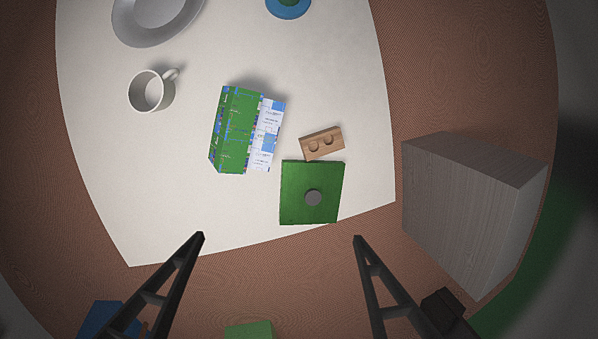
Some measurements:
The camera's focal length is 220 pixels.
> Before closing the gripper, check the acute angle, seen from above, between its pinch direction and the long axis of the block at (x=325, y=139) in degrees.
18°.
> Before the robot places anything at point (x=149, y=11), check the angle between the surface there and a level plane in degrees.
0°.
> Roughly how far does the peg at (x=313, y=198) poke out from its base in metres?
0.012 metres.
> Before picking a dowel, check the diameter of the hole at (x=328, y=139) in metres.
0.022 metres.
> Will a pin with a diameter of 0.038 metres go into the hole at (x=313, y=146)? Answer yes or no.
No.
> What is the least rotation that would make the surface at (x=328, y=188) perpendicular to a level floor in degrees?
90°.
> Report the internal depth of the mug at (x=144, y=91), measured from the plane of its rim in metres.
0.063 metres.
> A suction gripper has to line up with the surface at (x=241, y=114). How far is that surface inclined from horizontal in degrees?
25°.
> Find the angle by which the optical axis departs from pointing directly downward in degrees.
21°.
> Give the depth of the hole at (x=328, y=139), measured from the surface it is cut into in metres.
0.015 metres.
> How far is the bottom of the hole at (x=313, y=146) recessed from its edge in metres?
0.011 metres.
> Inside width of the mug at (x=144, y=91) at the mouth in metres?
0.070 metres.
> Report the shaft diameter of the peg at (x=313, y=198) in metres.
0.035 metres.
